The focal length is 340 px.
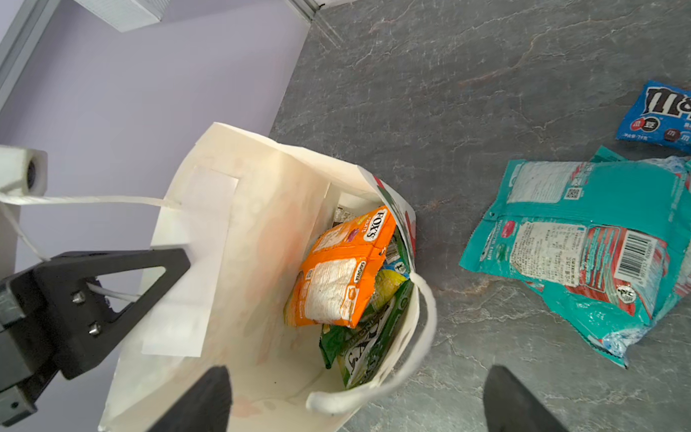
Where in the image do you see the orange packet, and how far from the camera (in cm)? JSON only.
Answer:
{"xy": [338, 278], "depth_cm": 29.7}

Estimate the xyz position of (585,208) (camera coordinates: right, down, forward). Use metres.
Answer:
(0.203, -0.006, 0.279)

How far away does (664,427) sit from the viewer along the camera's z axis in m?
0.265

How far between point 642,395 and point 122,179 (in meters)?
0.721

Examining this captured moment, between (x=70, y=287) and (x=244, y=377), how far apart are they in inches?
5.91

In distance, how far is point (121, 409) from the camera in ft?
0.785

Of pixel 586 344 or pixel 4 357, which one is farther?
pixel 586 344

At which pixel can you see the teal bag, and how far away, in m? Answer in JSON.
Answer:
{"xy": [599, 242], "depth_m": 0.258}

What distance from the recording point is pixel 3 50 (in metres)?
0.441

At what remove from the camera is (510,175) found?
0.376 meters

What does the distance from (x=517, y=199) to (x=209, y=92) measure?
1.918 ft

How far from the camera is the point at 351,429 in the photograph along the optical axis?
0.426 meters

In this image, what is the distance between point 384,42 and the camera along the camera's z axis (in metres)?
0.576

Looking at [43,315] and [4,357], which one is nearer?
[4,357]

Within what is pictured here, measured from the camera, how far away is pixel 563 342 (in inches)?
12.54

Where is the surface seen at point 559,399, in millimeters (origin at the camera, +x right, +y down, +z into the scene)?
(194, 154, 310)

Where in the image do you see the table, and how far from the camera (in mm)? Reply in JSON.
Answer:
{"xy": [494, 58], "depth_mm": 436}

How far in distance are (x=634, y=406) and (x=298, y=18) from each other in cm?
82.8

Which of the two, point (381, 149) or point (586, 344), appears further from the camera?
point (381, 149)

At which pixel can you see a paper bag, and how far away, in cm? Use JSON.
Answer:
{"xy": [244, 268], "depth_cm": 29.9}

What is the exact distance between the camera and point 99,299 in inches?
9.12
